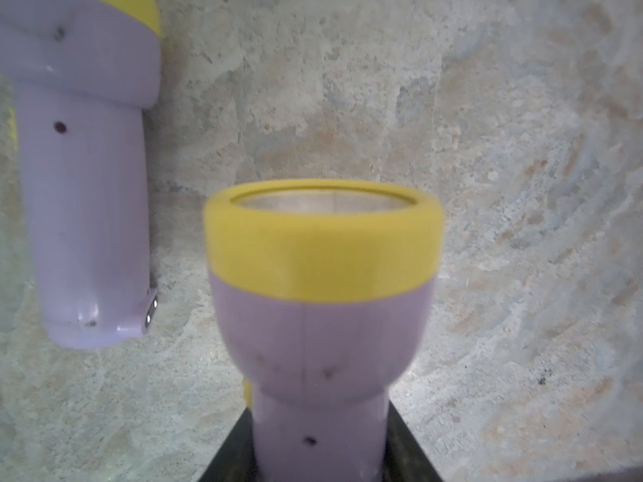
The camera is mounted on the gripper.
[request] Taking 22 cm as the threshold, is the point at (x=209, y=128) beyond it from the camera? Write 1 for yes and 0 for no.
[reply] 0
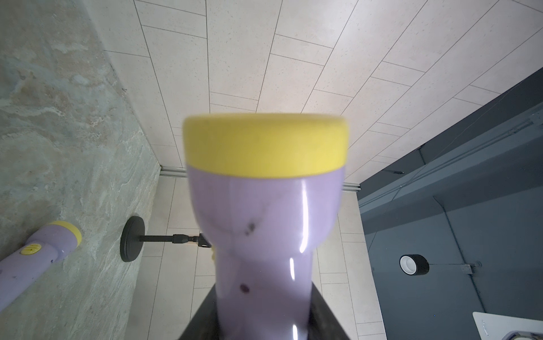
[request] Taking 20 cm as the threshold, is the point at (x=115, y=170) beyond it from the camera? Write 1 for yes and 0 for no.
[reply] 1
